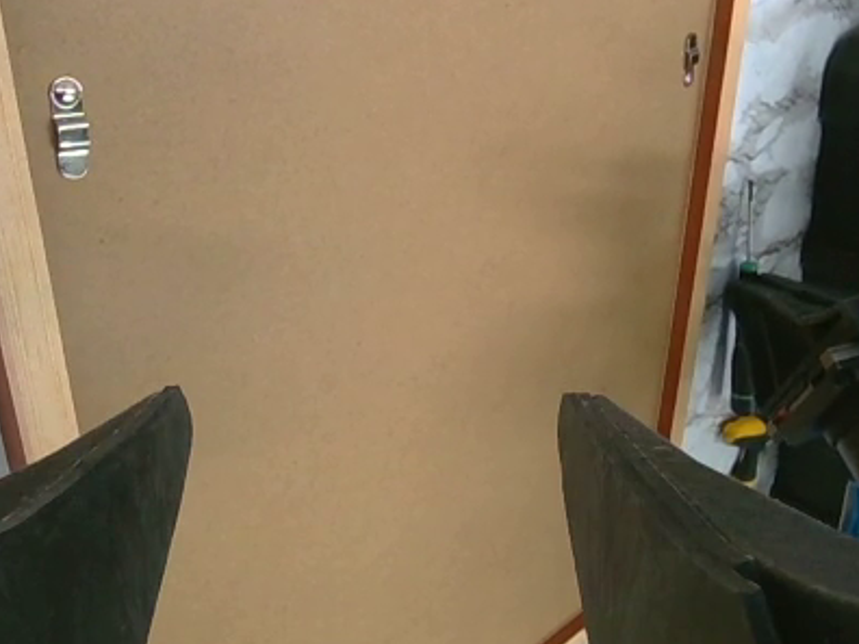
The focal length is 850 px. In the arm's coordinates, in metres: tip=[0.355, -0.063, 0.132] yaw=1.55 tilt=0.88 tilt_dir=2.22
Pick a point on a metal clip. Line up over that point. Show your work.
Metal clip: pixel (66, 94)
Going straight down, the gripper lands at: (107, 272)
Offset right in the image ≈ -0.006 m
Offset up in the image ≈ 0.047 m
Image right, in the arm's axes = (cos(yaw), sin(yaw)) = (cos(1.55), sin(1.55)) = (0.021, 1.000)
Image up, in the arm's axes = (-sin(yaw), cos(yaw)) = (-1.000, 0.021)
Move = offset right * image right + offset up * image up = -0.006 * (0.021, 1.000) + 0.047 * (-1.000, 0.021) = (-0.047, -0.005) m
New position = tip + move = (0.355, -0.063) + (-0.047, -0.005) = (0.308, -0.068) m
Distance to move = sqrt((-0.047)^2 + (-0.005)^2) = 0.047 m
Lined up to begin with (within 0.02 m)? 0.047 >= 0.02, so no
